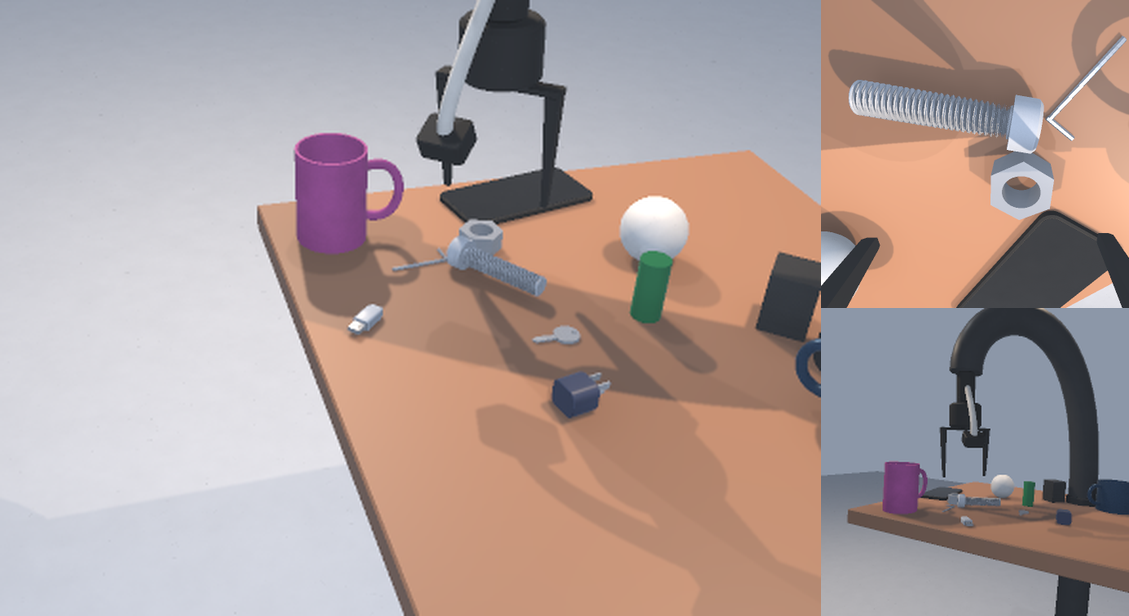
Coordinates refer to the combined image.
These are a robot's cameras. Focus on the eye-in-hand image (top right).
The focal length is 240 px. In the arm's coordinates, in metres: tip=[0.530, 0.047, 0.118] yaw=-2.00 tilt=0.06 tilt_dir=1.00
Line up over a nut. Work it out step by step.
Nut: pixel (1021, 198)
Spot straight below the gripper: (998, 181)
Offset right in the picture ≈ 0.015 m
Offset up in the picture ≈ -0.021 m
Picture right, in the arm's axes = (cos(yaw), sin(yaw)) = (cos(-2.00), sin(-2.00)) = (-0.416, -0.909)
Picture up, in the arm's axes = (-sin(yaw), cos(yaw)) = (0.909, -0.416)
Move = offset right × picture right + offset up × picture up = 0.015 × (-0.416, -0.909) + (-0.021) × (0.909, -0.416) = (-0.025, -0.005) m
Target = tip + move = (0.530, 0.047) + (-0.025, -0.005) = (0.505, 0.042) m
Distance to move = √((-0.025)² + (-0.005)²) = 0.025 m
Already lined up (within 0.02 m)? 0.025 ≥ 0.02, so no
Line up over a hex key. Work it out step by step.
Hex key: pixel (1080, 86)
Spot straight below the gripper: (998, 181)
Offset right in the picture ≈ 0.048 m
Offset up in the picture ≈ 0.054 m
Picture right, in the arm's axes = (cos(yaw), sin(yaw)) = (cos(-2.00), sin(-2.00)) = (-0.416, -0.909)
Picture up, in the arm's axes = (-sin(yaw), cos(yaw)) = (0.909, -0.416)
Move = offset right × picture right + offset up × picture up = 0.048 × (-0.416, -0.909) + 0.054 × (0.909, -0.416) = (0.029, -0.066) m
Target = tip + move = (0.530, 0.047) + (0.029, -0.066) = (0.559, -0.019) m
Distance to move = √(0.029² + (-0.066)²) = 0.072 m
Already lined up (within 0.02 m)? 0.072 ≥ 0.02, so no
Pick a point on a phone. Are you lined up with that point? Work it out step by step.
Phone: pixel (1039, 269)
Spot straight below the gripper: (998, 181)
Offset right in the picture ≈ 0.030 m
Offset up in the picture ≈ -0.094 m
Picture right, in the arm's axes = (cos(yaw), sin(yaw)) = (cos(-2.00), sin(-2.00)) = (-0.416, -0.909)
Picture up, in the arm's axes = (-sin(yaw), cos(yaw)) = (0.909, -0.416)
Move = offset right × picture right + offset up × picture up = 0.030 × (-0.416, -0.909) + (-0.094) × (0.909, -0.416) = (-0.098, 0.012) m
Target = tip + move = (0.530, 0.047) + (-0.098, 0.012) = (0.432, 0.059) m
Distance to move = √((-0.098)² + 0.012²) = 0.099 m
Lined up (within 0.02 m)? 0.099 ≥ 0.02, so no
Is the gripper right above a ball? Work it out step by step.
Ball: pixel (821, 259)
Spot straight below the gripper: (998, 181)
Offset right in the picture ≈ -0.120 m
Offset up in the picture ≈ -0.053 m
Picture right, in the arm's axes = (cos(yaw), sin(yaw)) = (cos(-2.00), sin(-2.00)) = (-0.416, -0.909)
Picture up, in the arm's axes = (-sin(yaw), cos(yaw)) = (0.909, -0.416)
Move = offset right × picture right + offset up × picture up = -0.120 × (-0.416, -0.909) + (-0.053) × (0.909, -0.416) = (0.002, 0.131) m
Target = tip + move = (0.530, 0.047) + (0.002, 0.131) = (0.532, 0.178) m
Distance to move = √(0.002² + 0.131²) = 0.131 m
Lined up (within 0.02 m)? 0.131 ≥ 0.02, so no
